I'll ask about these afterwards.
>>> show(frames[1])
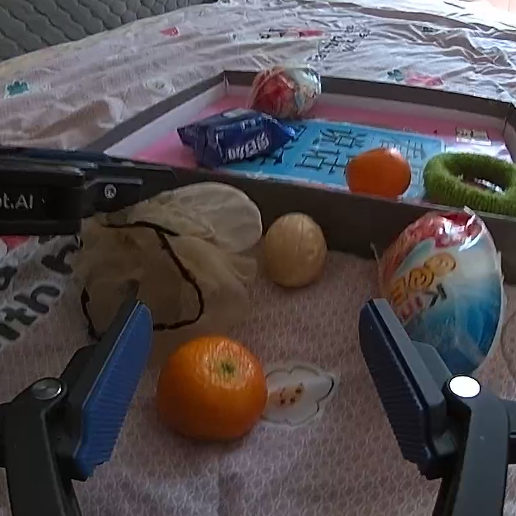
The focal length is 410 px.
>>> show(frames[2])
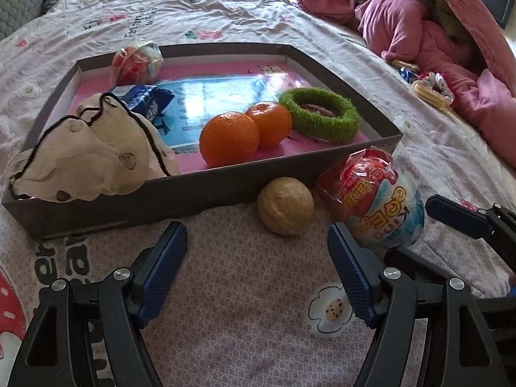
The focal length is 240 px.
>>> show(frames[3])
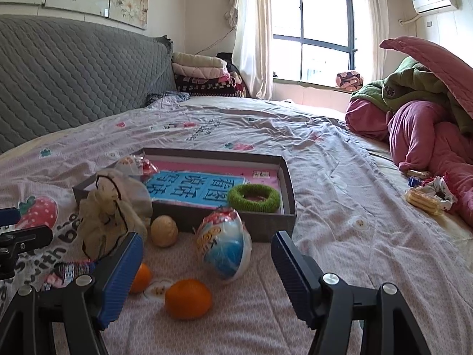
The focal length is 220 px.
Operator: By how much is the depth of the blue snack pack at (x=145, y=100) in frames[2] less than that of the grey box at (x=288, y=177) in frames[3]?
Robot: 15.5 centimeters
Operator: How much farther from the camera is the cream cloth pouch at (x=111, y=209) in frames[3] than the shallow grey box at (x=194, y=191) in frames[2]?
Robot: 10.3 centimeters
